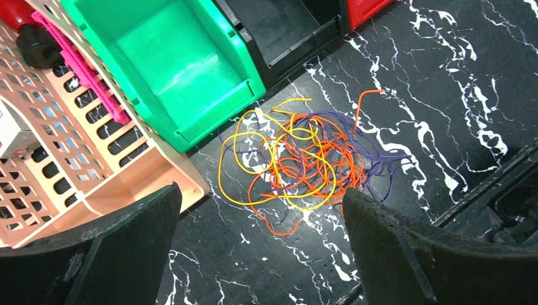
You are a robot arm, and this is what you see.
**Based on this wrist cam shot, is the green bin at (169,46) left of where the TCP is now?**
Yes

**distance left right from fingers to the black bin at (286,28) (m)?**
Compared with the fingertips, the black bin at (286,28) sits off to the side by 0.030 m right.

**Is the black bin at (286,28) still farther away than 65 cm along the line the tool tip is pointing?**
No

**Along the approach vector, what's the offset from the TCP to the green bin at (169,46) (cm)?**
In the gripper's forward direction, the gap from the tips to the green bin at (169,46) measures 23.8 cm.

